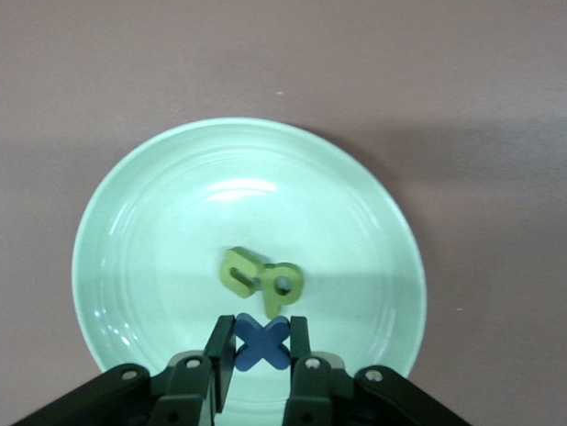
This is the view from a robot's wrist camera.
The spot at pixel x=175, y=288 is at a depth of 22.4 cm.
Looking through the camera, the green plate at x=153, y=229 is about 21.5 cm away.
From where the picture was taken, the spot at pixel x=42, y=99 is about 21.8 cm away.
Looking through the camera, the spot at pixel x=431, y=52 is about 18.4 cm away.
